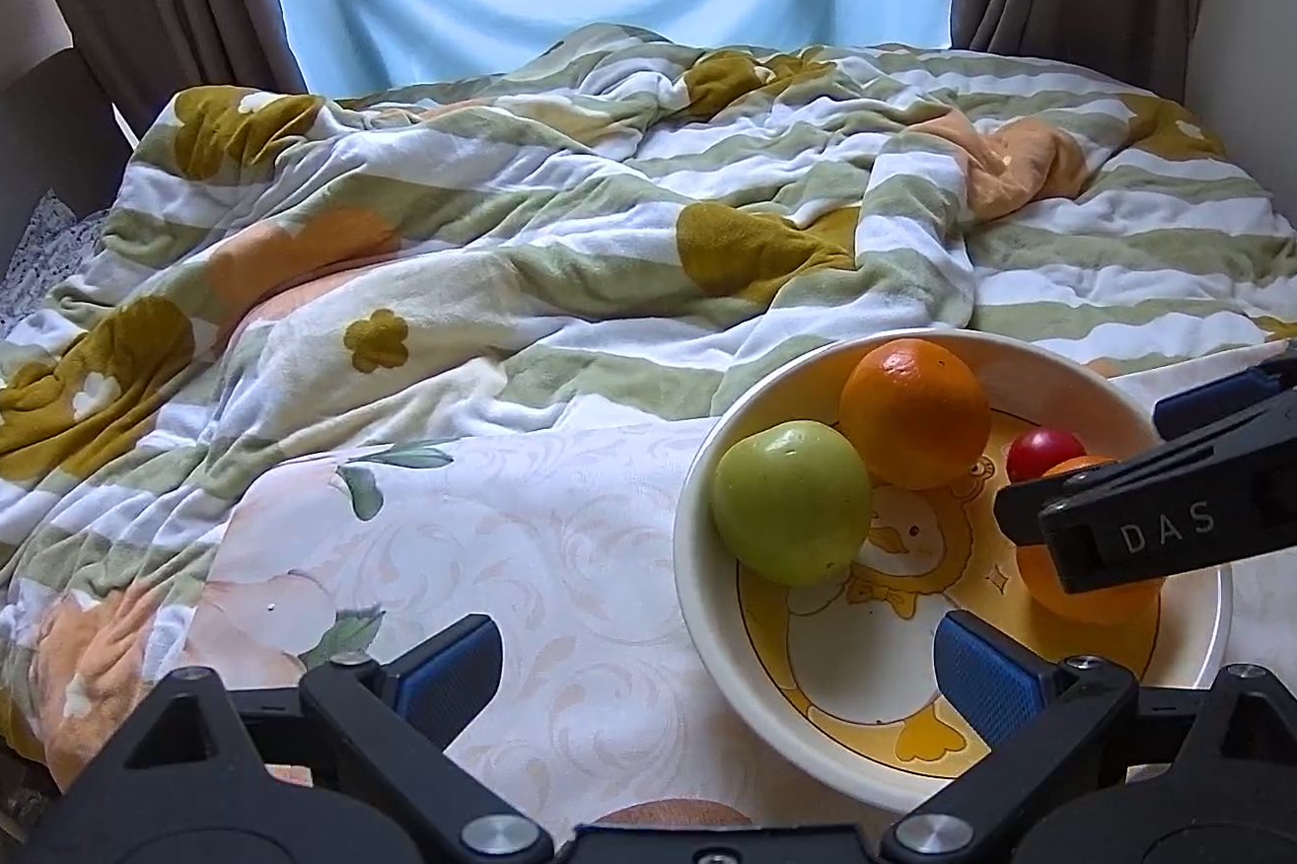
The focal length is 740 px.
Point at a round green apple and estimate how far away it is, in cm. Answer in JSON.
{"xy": [791, 489], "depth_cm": 23.4}
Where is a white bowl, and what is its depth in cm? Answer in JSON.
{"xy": [884, 752], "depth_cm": 21.6}
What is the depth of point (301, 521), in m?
0.30
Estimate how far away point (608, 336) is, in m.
0.65
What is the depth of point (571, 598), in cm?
27.1
